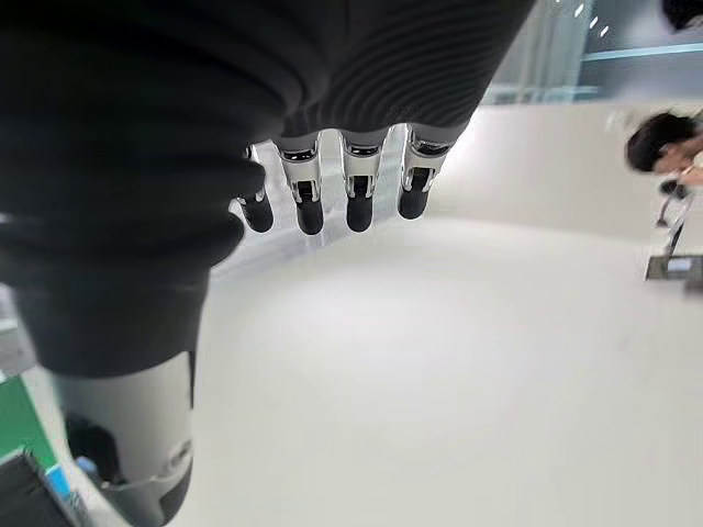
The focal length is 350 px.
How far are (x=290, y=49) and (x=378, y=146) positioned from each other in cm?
7.7

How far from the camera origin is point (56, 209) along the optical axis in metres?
0.041

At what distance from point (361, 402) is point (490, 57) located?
2.611 ft

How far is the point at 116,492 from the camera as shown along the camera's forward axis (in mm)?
63

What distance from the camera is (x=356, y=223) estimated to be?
0.193 meters

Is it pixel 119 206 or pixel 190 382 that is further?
pixel 190 382

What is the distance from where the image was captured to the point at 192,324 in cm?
6.0

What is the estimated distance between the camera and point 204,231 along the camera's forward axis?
0.055 metres

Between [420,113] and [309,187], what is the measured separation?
3.39 inches

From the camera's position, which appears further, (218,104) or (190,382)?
(190,382)

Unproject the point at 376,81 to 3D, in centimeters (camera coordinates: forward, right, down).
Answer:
(6.6, 0.8, -3.8)

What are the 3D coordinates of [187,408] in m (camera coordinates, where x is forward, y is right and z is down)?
(0.064, -0.027, 0.024)

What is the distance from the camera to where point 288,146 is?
0.376ft

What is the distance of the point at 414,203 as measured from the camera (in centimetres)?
17.1

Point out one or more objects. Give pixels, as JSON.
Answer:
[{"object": "person", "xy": [659, 144]}]

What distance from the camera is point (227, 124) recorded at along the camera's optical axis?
0.171 ft

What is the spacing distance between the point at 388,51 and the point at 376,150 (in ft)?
0.234

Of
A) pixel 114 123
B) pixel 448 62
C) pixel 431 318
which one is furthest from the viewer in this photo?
pixel 431 318
